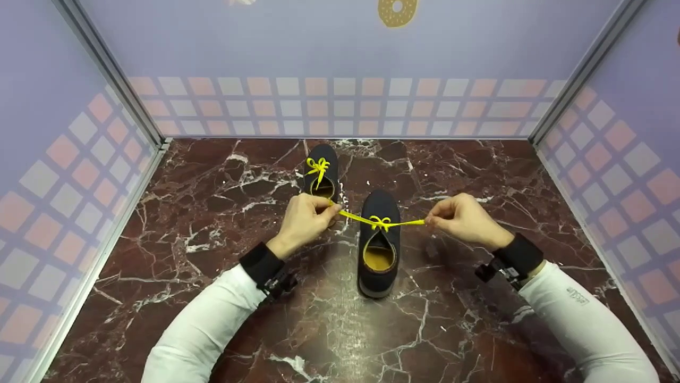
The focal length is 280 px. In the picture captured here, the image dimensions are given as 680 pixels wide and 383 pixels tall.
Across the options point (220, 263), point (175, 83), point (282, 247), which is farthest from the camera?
point (175, 83)

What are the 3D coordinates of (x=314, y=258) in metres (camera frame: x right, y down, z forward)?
(-0.064, 0.138, 0.622)

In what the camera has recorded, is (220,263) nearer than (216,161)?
Yes

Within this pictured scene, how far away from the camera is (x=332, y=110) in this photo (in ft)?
2.723

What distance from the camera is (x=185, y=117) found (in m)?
0.839

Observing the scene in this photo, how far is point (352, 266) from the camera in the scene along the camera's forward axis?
613 mm

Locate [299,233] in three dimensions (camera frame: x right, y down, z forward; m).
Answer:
(-0.079, 0.065, 0.505)

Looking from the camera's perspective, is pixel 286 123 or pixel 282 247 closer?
pixel 282 247

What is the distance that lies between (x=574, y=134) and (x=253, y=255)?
90.1 centimetres

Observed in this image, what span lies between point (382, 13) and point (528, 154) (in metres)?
0.586

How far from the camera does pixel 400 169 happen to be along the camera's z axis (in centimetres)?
79.0

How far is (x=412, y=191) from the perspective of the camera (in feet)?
2.437

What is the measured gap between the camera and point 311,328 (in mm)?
534

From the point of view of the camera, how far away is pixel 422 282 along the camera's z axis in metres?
0.596

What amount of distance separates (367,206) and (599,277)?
0.529m

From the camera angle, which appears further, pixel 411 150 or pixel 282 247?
pixel 411 150

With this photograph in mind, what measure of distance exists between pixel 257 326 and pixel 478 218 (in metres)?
0.461

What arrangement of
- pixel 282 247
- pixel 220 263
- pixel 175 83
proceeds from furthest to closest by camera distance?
pixel 175 83 > pixel 220 263 > pixel 282 247

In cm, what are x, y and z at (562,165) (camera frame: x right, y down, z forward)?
(64.8, -9.3, 82.0)

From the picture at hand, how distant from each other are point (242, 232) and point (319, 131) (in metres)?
0.401

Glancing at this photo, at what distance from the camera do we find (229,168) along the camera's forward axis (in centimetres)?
78.0

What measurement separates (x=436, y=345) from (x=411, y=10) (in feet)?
2.332

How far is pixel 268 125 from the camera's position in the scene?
86.2 centimetres
